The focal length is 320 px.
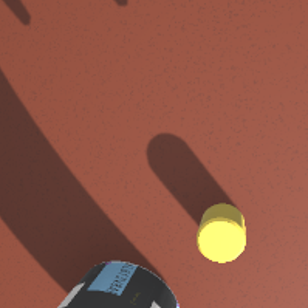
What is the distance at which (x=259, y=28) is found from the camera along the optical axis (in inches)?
5.71

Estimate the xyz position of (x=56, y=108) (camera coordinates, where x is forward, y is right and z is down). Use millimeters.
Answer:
(180, -57, -25)

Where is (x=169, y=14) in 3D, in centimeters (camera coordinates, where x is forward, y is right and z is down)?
(15.6, 0.5, -7.2)

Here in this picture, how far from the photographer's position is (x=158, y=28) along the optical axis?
0.520 feet

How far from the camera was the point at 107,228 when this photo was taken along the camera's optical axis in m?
0.183

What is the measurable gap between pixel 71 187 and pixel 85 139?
1.17 inches

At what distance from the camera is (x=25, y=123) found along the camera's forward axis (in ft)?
0.615

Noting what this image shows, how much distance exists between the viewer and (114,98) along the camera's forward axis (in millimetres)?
170

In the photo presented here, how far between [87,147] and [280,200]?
0.357 ft

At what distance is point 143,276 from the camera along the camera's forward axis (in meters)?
0.168

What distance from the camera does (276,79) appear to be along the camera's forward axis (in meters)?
0.147

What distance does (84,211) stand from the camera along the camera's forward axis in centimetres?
18.5
